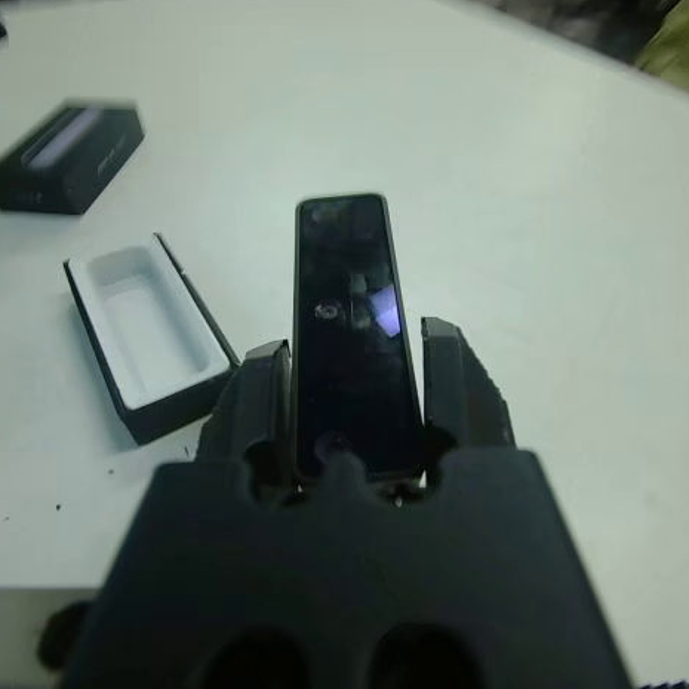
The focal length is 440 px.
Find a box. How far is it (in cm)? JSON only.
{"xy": [55, 171], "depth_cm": 25.4}
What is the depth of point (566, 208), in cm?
29.6
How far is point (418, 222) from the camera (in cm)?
28.3
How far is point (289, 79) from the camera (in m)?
0.417
